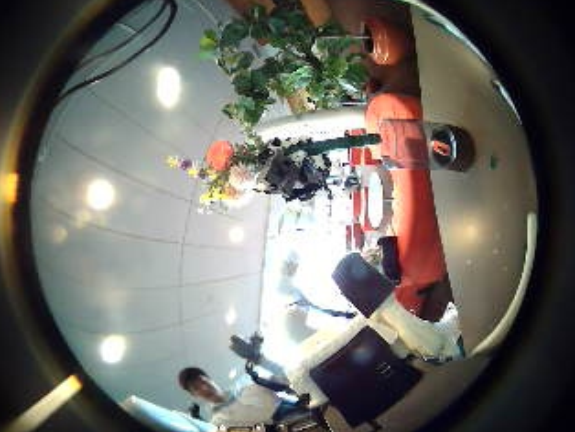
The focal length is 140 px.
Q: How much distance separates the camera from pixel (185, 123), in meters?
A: 1.4
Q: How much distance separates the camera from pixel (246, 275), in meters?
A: 2.7
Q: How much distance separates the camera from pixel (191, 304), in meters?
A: 1.5
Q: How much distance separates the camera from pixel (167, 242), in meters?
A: 1.3
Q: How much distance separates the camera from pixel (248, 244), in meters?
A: 2.8
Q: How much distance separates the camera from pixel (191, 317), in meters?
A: 1.4
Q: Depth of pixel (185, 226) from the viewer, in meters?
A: 1.6
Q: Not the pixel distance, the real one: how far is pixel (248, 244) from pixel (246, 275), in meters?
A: 0.7
